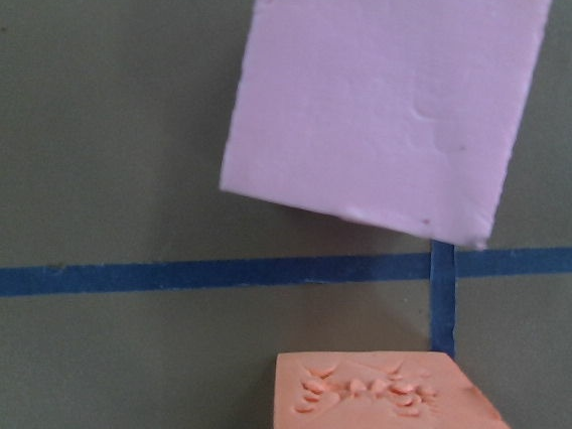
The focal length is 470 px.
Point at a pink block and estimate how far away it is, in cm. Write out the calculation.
Location: (384, 106)
Opposite edges: (244, 61), (520, 118)
Size in pixels = sqrt((520 - 244)^2 + (118 - 61)^2) = 282 px
Actual size: about 6.1 cm
Depth = focal length * actual size / size in pixels = 470 * 6.1 / 282 = 10.2 cm
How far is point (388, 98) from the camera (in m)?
0.10
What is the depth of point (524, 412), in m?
0.18
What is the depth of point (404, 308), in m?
0.17
